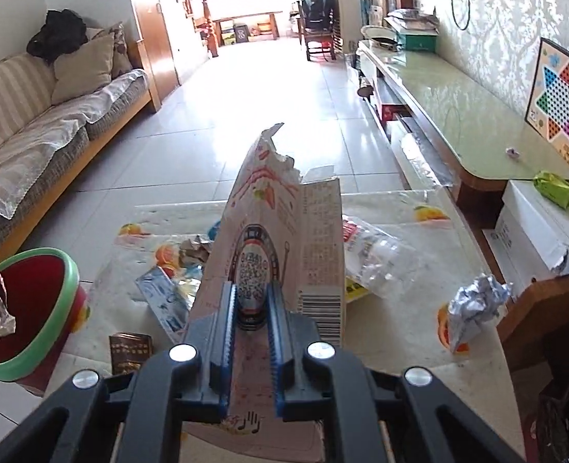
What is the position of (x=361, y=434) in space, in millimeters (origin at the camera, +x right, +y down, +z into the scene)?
(15, 38, 50)

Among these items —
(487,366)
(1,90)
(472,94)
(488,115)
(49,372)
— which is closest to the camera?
(487,366)

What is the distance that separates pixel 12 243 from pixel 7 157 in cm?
46.1

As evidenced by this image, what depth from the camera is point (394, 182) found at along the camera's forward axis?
126.4 cm

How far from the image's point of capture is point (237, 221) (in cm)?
13.5

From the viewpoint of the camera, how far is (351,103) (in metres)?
1.933

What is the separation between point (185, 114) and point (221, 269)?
2.203m

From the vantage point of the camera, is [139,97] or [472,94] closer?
[472,94]

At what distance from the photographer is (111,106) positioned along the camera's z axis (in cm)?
153.0

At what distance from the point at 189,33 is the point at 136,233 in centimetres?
326.9

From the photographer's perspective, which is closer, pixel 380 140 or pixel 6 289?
pixel 6 289

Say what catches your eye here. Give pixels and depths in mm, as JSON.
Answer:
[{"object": "pink carton", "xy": [280, 249], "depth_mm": 140}]

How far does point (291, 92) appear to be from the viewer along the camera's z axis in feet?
7.091

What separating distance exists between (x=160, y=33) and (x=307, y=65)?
1.386 m

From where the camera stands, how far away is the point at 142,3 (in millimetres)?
1800

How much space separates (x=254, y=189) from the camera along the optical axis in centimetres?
13.6

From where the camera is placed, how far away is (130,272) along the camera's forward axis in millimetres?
414

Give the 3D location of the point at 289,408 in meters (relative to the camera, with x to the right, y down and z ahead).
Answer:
(0.002, 0.040, 0.064)
